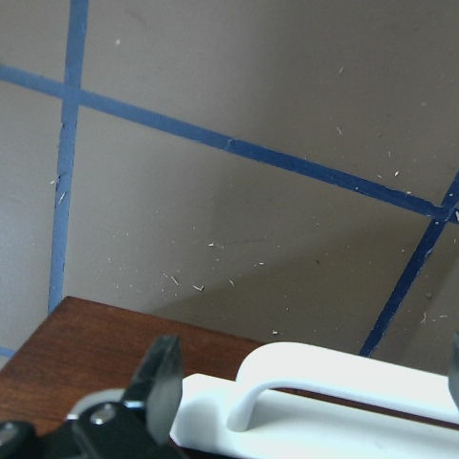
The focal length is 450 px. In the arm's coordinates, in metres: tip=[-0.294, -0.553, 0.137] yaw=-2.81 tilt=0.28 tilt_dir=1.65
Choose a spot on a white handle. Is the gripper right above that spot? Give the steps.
White handle: pixel (292, 365)
Spot straight below the gripper: (314, 336)
Offset right in the image ≈ -0.007 m
Offset up in the image ≈ -0.003 m
Image right, in the arm's axes = (cos(yaw), sin(yaw)) = (cos(-2.81), sin(-2.81)) = (-0.946, -0.326)
Image up, in the arm's axes = (-sin(yaw), cos(yaw)) = (0.326, -0.946)
Move = offset right * image right + offset up * image up = -0.007 * (-0.946, -0.326) + (-0.003) * (0.326, -0.946) = (0.006, 0.005) m
Target = tip + move = (-0.294, -0.553) + (0.006, 0.005) = (-0.288, -0.548) m
Distance to move = sqrt(0.006^2 + 0.005^2) = 0.008 m
Lined up (within 0.02 m)? 0.008 < 0.02, so yes
